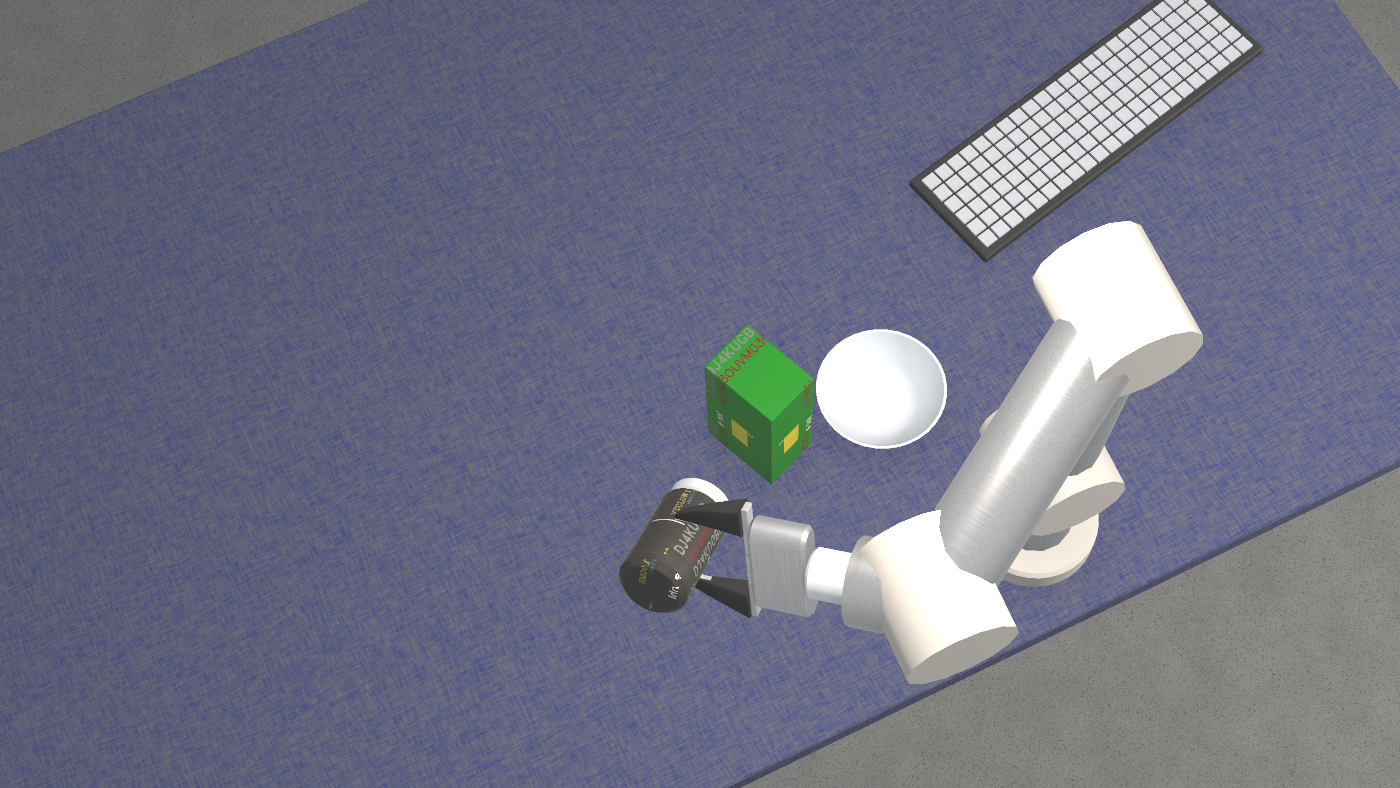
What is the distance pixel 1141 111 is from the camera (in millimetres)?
2483

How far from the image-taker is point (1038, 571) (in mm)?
2237

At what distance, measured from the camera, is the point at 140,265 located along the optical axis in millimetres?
2454

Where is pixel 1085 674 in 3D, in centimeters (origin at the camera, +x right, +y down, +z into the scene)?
(52.1, 37.9, 291.2)

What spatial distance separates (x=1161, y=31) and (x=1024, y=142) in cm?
22.4

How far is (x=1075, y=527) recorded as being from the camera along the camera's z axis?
2.256 metres

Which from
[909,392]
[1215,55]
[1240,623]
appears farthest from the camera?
[1240,623]

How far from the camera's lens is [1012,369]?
2.370 m

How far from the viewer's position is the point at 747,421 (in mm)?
2222

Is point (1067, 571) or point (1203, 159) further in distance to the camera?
point (1203, 159)

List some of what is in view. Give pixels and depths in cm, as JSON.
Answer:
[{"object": "keyboard", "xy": [1083, 121], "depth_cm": 247.6}, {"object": "box", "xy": [759, 403], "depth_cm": 217.4}]

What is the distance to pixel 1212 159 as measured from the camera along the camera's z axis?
8.104 feet

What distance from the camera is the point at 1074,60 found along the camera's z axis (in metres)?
2.513

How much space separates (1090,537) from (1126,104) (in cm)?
54.5

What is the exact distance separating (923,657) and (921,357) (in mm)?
628

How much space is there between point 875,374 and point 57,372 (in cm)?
91.0

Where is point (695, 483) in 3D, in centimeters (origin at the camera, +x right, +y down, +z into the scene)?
(-0.4, 8.0, 193.5)

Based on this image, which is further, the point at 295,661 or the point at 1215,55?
the point at 1215,55
